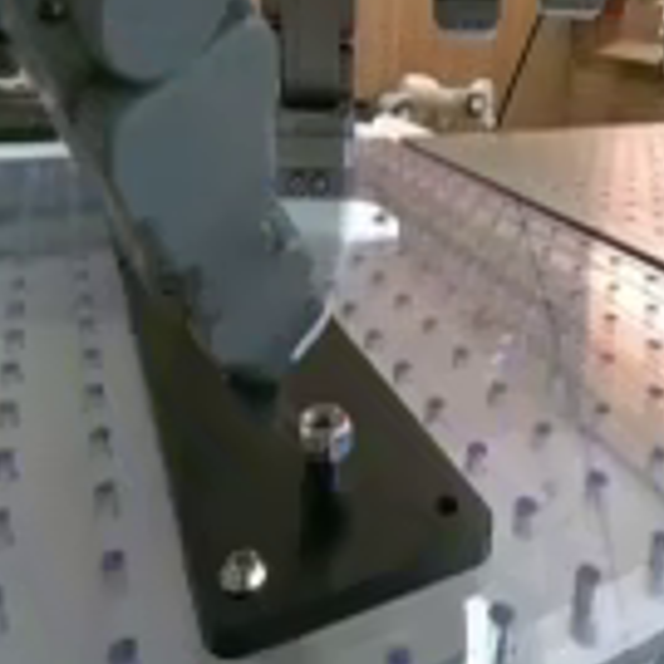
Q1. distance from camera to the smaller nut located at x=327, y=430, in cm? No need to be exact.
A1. I'd estimate 16 cm.

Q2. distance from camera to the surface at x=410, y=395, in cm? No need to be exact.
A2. I'd estimate 22 cm.

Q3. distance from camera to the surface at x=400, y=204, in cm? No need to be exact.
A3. I'd estimate 41 cm.

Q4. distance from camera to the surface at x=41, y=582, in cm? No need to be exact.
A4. I'd estimate 16 cm.

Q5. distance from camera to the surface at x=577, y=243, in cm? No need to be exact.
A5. I'd estimate 35 cm.

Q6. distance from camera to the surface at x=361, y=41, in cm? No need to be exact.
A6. I'd estimate 278 cm.

